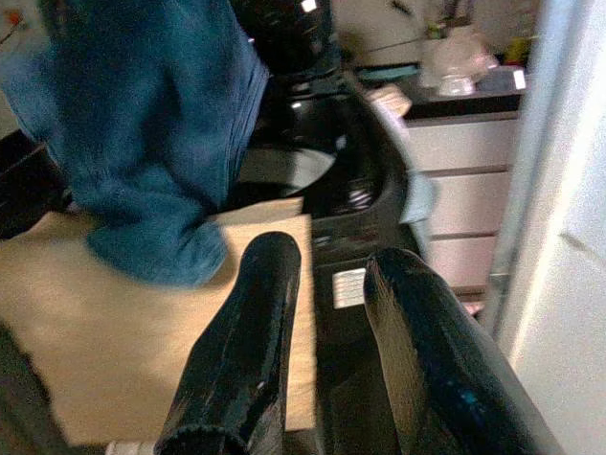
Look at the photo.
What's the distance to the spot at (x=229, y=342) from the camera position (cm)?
About 6.1 cm
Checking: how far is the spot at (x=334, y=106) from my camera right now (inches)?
About 25.7 in
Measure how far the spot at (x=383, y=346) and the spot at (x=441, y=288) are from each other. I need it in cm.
About 1.9 cm
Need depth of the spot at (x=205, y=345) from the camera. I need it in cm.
About 6.3 cm
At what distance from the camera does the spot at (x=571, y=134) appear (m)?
About 0.279 m
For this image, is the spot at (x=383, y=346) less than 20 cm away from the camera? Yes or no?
Yes
